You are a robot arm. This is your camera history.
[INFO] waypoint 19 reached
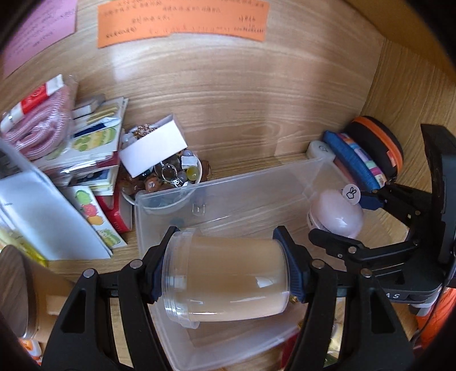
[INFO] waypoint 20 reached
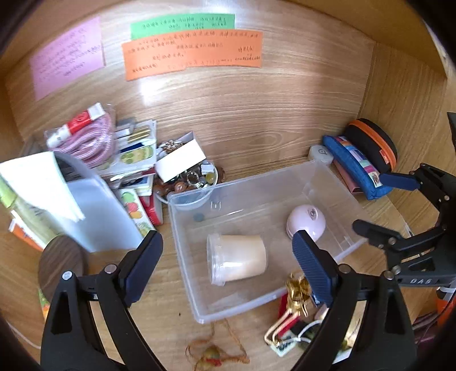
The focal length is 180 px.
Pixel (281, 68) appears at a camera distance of 0.25 m.
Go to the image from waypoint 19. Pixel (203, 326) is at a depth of 0.14 m.
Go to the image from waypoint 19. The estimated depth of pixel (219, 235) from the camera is 0.22 m.
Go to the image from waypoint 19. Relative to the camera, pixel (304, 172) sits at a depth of 0.23 m.
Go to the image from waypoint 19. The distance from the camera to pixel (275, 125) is 0.29 m.
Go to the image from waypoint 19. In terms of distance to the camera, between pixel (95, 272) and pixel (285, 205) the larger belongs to pixel (285, 205).
